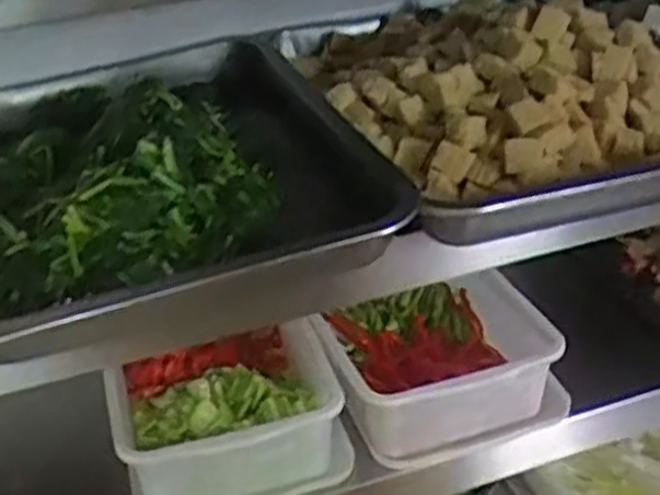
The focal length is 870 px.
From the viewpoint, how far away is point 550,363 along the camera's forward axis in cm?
72.1

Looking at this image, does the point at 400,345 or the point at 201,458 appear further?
the point at 400,345

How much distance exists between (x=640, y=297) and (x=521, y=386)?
0.180 metres

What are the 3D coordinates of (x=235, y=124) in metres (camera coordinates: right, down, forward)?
(-0.081, -0.106, 0.739)

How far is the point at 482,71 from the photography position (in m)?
0.608

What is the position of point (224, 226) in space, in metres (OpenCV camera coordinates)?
(-0.066, -0.013, 0.545)

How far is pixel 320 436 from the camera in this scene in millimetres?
657

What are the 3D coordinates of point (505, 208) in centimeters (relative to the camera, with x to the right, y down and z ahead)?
(10.7, -2.4, 53.7)

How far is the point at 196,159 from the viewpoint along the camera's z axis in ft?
1.920

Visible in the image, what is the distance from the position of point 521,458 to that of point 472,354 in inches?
3.83

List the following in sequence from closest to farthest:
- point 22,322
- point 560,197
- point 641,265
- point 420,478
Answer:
point 22,322 < point 560,197 < point 420,478 < point 641,265

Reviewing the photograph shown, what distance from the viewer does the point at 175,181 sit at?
1.798 ft

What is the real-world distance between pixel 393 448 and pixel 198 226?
269 millimetres

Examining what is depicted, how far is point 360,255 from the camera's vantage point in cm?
52.4

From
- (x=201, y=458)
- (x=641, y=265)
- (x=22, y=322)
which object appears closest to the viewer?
(x=22, y=322)

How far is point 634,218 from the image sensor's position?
659 millimetres

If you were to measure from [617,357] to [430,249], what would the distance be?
272mm

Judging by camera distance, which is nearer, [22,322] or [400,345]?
[22,322]

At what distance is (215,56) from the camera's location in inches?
28.66

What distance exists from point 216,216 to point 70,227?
0.093 metres

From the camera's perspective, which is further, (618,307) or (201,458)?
(618,307)

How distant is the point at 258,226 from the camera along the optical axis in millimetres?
544

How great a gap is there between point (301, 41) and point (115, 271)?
325 millimetres
